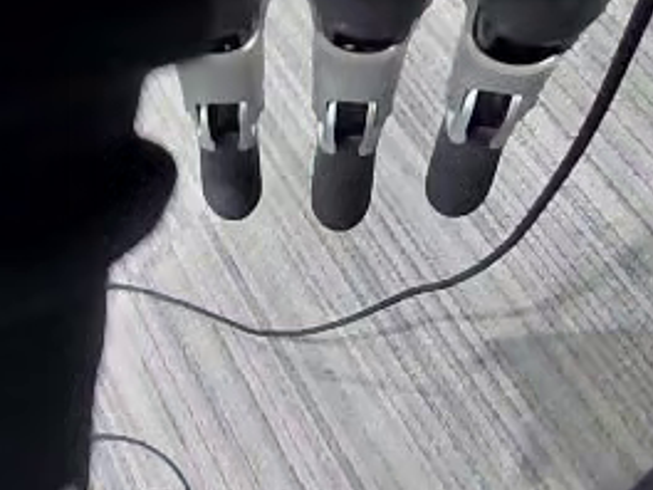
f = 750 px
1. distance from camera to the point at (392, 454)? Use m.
0.623 metres
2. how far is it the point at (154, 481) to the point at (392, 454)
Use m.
0.247 metres
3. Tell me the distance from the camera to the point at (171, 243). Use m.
0.762 metres
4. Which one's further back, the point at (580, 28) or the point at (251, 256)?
the point at (251, 256)
